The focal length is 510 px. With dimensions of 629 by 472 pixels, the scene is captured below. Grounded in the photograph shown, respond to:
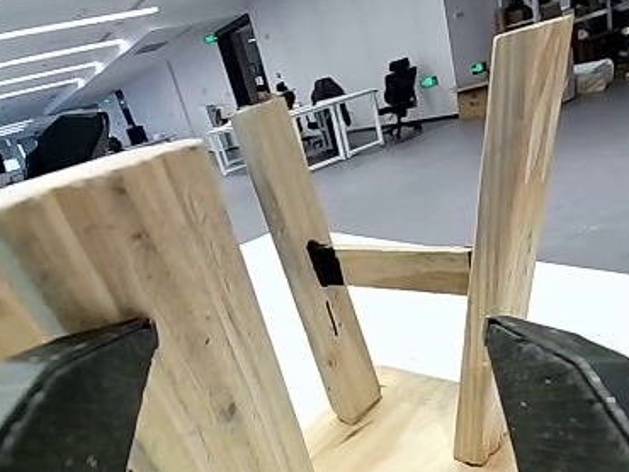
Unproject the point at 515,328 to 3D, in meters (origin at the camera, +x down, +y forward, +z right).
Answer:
(0.016, 0.090, 0.036)

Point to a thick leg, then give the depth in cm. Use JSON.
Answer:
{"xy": [204, 433], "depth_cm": 11.9}

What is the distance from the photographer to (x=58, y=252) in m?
0.092

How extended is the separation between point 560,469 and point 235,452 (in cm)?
8.3

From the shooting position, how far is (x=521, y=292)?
0.222 m

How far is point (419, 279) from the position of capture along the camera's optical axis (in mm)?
265

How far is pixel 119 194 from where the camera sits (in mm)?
97

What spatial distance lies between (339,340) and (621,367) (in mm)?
243

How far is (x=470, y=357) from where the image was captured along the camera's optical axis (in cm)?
22.8

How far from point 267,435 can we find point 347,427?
198mm

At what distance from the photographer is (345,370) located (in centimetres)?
31.1

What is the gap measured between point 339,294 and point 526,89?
0.511 feet

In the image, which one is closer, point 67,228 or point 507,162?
point 67,228

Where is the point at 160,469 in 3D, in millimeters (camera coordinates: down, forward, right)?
(54, 113, -36)

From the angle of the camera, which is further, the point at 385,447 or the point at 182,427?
the point at 385,447

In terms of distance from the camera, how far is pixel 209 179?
0.115m

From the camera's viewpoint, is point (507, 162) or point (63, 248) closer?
point (63, 248)

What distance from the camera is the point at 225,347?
0.394 feet
